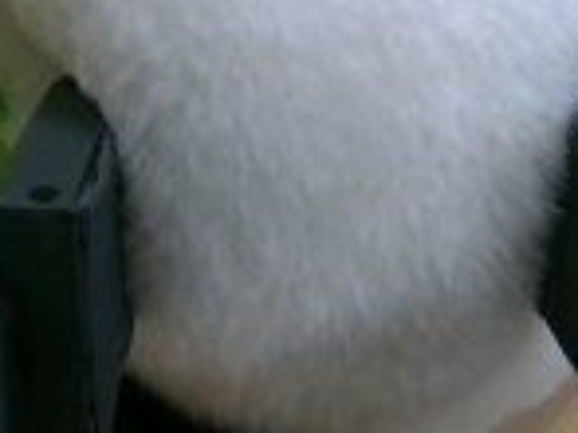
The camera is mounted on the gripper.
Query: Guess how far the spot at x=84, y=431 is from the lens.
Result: 7.7 centimeters.
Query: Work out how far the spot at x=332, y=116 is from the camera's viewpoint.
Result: Close to 7.6 centimeters.
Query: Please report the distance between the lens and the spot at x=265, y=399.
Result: Its depth is about 8.8 centimeters.
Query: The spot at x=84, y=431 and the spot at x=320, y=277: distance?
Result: ~2.5 centimeters
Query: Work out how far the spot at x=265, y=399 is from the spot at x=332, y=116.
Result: It comes to 3.0 centimeters.
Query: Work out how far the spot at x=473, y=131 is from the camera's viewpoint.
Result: Roughly 7.8 centimeters from the viewpoint.
